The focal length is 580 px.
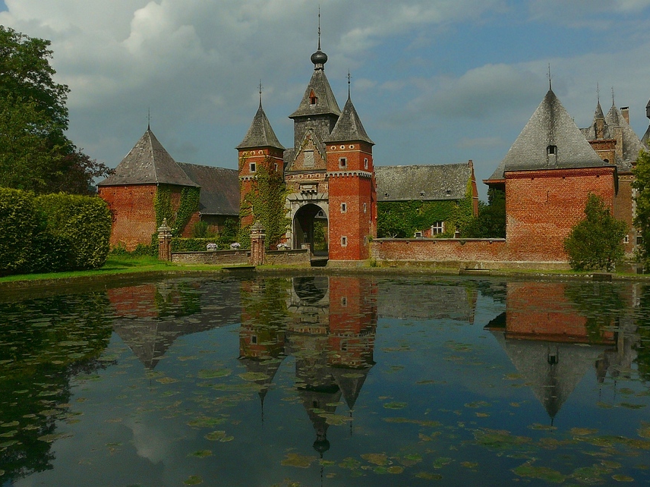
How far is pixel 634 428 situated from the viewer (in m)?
5.80

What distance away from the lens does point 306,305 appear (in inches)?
588

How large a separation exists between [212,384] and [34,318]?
704 cm

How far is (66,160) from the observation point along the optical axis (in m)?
34.2

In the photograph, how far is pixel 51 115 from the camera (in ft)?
115

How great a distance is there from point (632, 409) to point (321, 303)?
31.3 ft

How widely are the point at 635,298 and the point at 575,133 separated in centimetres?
1463

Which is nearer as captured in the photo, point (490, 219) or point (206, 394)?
point (206, 394)

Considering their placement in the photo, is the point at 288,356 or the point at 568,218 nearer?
the point at 288,356

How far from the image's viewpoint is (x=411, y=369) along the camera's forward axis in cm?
816

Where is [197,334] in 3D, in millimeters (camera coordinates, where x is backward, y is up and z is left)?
(-10631, -1696, 2373)

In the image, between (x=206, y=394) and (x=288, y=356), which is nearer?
(x=206, y=394)

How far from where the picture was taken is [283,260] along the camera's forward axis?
3103cm

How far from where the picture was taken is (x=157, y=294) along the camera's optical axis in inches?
691

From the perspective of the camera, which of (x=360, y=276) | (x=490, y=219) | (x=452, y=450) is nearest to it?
(x=452, y=450)

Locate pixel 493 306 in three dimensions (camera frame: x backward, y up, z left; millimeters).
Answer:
(-14745, -1610, -4266)

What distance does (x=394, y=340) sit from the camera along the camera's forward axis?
10214mm

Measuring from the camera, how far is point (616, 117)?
40.2 meters

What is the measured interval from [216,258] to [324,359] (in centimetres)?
2144

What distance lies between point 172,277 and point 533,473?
852 inches

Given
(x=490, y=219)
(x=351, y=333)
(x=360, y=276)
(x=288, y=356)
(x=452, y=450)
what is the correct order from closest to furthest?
(x=452, y=450) < (x=288, y=356) < (x=351, y=333) < (x=360, y=276) < (x=490, y=219)

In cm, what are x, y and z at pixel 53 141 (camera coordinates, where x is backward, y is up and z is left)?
(-3475, 623, 1656)

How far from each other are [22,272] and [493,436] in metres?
20.5
